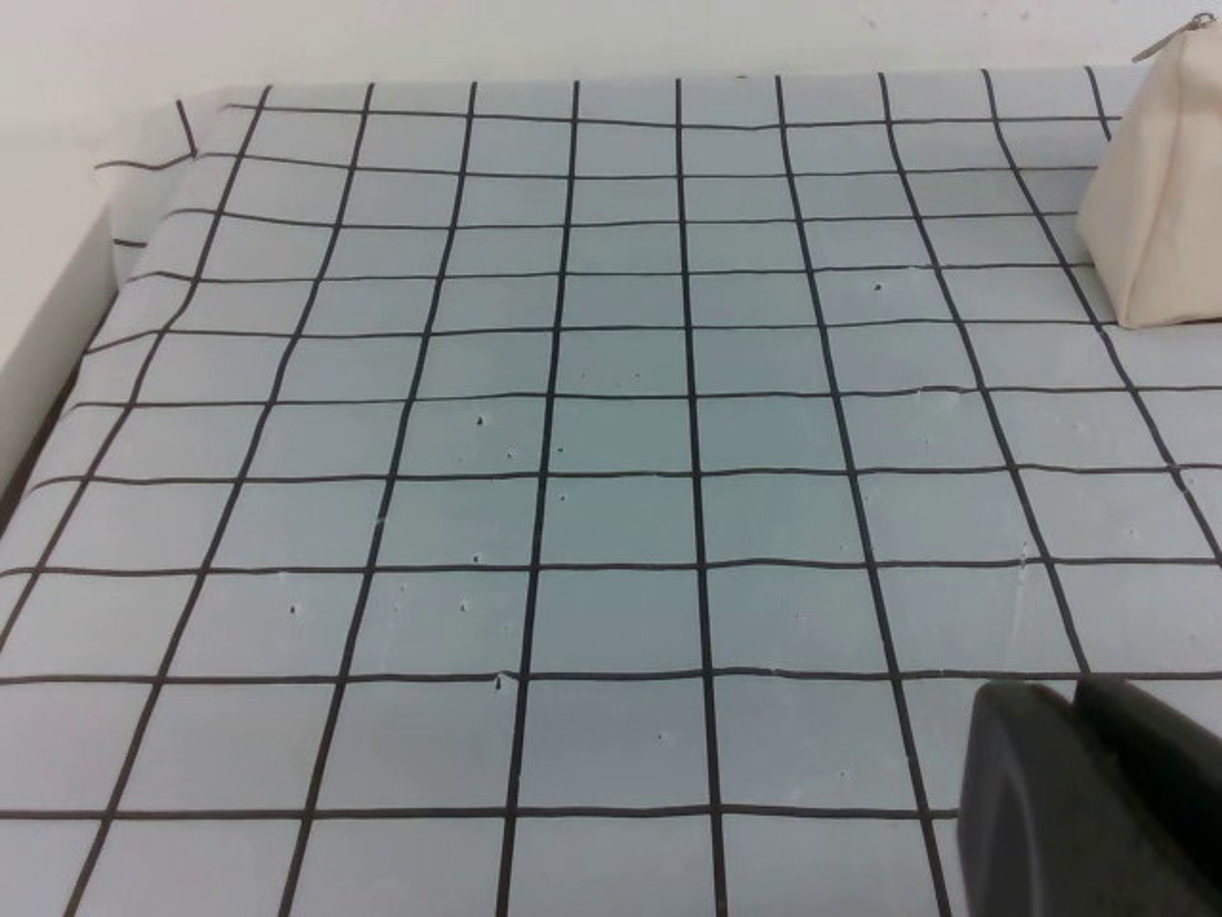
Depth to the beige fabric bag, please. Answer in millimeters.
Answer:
Approximately 445 millimeters.
